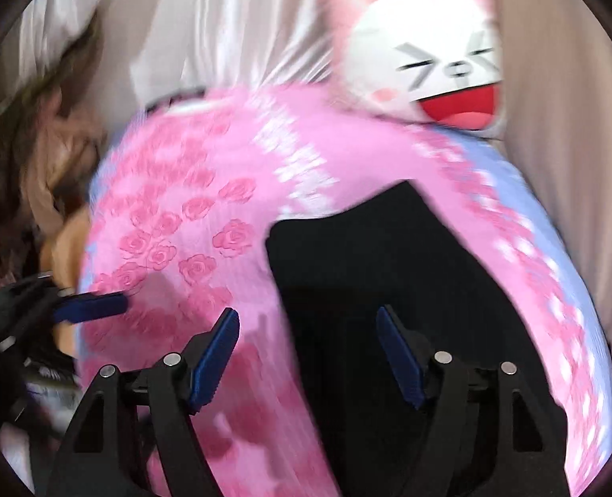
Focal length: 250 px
Looking at this photo, is point x=274, y=59 farther from the camera than point x=263, y=381? Reply YES or NO.
YES

Point x=146, y=135 is how far from the camera? I need it in cm.
29.5

Say whether point x=287, y=417 sits closer to the lens than point x=464, y=224 does. Reply YES or NO.
YES

Camera distance of point x=455, y=173? I need it in cm.
30.5

How far is point x=464, y=224 away from point x=263, y=381? I need it in cm.
26.3

Estimate the camera's range to point x=491, y=163. I need it in cm.
35.0

